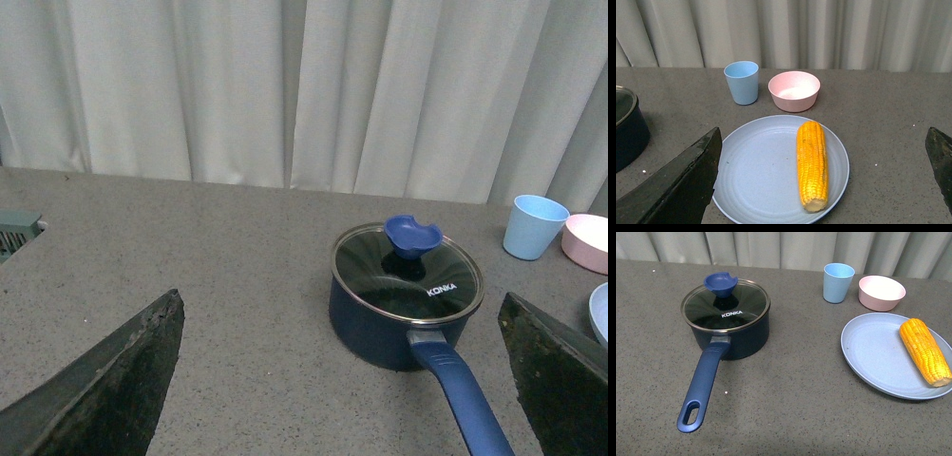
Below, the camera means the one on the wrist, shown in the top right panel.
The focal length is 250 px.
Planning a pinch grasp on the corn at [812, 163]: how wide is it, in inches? 1.9 in
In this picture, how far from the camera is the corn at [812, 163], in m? 0.373 m
